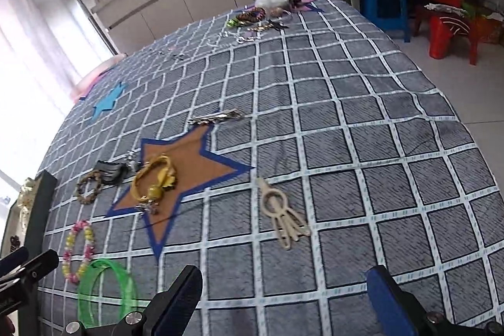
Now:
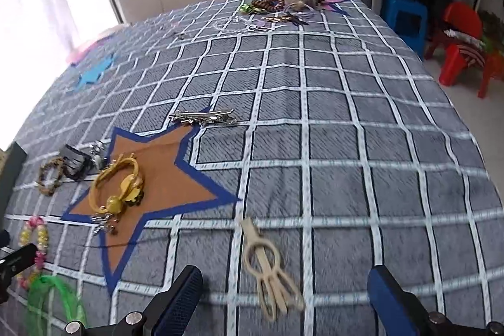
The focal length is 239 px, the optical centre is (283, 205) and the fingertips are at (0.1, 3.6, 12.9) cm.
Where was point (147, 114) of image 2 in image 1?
[168, 123]
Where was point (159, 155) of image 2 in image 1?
[185, 151]
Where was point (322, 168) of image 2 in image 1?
[311, 135]
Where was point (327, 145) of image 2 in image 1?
[313, 119]
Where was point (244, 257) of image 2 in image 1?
[261, 205]
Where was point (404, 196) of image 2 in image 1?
[379, 144]
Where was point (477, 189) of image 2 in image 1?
[447, 131]
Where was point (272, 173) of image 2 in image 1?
[275, 145]
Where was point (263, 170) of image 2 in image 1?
[268, 145]
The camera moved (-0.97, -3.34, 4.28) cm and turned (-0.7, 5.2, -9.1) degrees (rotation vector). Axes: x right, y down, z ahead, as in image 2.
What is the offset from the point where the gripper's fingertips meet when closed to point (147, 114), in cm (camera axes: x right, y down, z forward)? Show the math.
Same point in image 1: (168, 123)
Lens distortion: significant, but it mostly cancels in the depth
Corrected for the turn = (168, 123) rotated by (0.7, -5.2, 9.1) degrees = (155, 96)
Parallax in y = 96 - 114 = -18 px
Pixels from centre = 96 - 205 = -109 px
Depth = (focal length * move down - pixels from centre * move ahead) / parallax = (239 * (-3.34) - (-109) * 4.28) / (-18) = (-798.26 - (-466.52)) / (-18) = -331.74 / (-18) = 18.4 cm
Right of the camera ≈ -12.6 cm
Down from the camera ≈ -8.4 cm
Offset = (right, down, depth) - fingertips = (-12.6, -8.4, 18.4) - (0.1, 3.6, 12.9) = (-12.7, -12.0, 5.5) cm
Between the fingers? no
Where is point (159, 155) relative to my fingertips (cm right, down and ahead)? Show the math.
Same point in image 1: (185, 151)
Lens distortion: significant, but it mostly cancels in the depth
Corrected for the turn = (185, 151) rotated by (0.7, -5.2, 9.1) degrees = (169, 128)
Parallax in y = 128 - 155 = -27 px
Pixels from centre = 128 - 205 = -77 px
Depth = (focal length * move down - pixels from centre * move ahead) / parallax = (239 * (-3.34) - (-77) * 4.28) / (-27) = (-798.26 - (-329.56)) / (-27) = -468.7 / (-27) = 17.4 cm
Right of the camera ≈ -10.2 cm
Down from the camera ≈ -4.0 cm
Offset = (right, down, depth) - fingertips = (-10.2, -4.0, 17.4) - (0.1, 3.6, 12.9) = (-10.3, -7.6, 4.5) cm
Between the fingers? no
